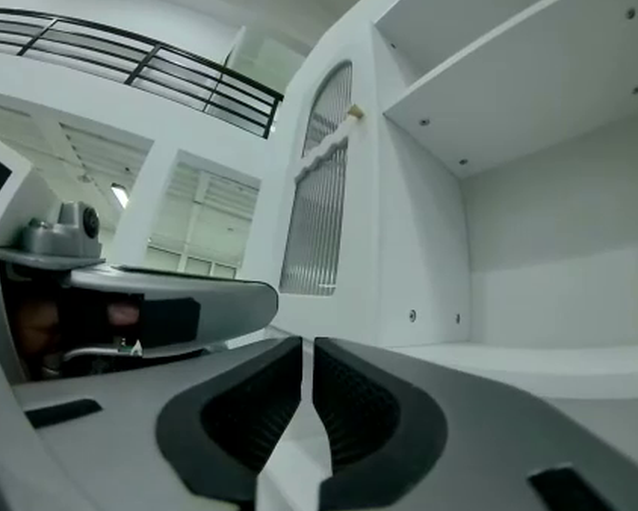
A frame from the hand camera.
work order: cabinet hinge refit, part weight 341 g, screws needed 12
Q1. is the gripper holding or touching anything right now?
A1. no, there's nothing visible between its jaws.

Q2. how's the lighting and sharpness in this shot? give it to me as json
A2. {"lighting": "bright indoor light", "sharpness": "a bit soft"}

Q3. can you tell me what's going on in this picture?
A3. a gripper with dark-tipped jaws is in front of an open white cabinet with a ribbed, arched panel on its door, with a black railing up above in a white room.

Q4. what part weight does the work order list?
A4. the work order lists a part weight of 341 g.

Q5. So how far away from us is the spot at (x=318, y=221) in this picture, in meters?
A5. approx. 0.36 m

